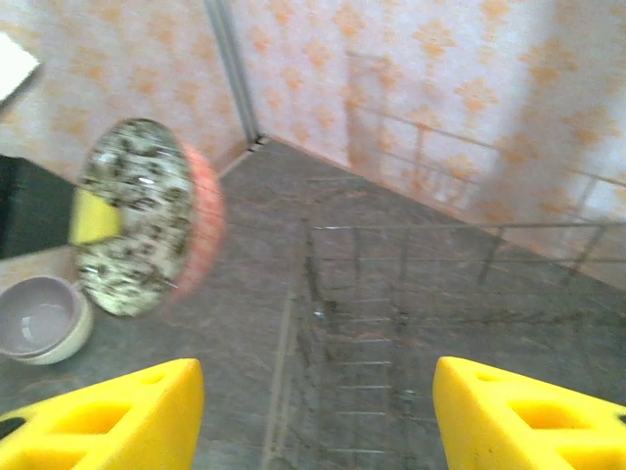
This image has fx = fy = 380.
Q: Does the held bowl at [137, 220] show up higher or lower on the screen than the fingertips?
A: Higher.
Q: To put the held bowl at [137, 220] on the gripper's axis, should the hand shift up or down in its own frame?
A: Down.
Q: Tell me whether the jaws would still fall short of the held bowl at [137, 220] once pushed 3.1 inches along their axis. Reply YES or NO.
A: YES.
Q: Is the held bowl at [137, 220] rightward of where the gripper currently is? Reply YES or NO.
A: NO.
